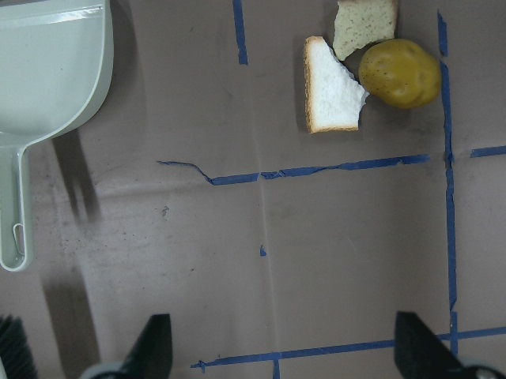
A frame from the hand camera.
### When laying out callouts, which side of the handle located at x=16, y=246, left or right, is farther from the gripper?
left

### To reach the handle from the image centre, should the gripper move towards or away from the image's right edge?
away from

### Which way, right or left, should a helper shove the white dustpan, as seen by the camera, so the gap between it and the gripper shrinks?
right

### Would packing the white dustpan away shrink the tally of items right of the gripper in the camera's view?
no

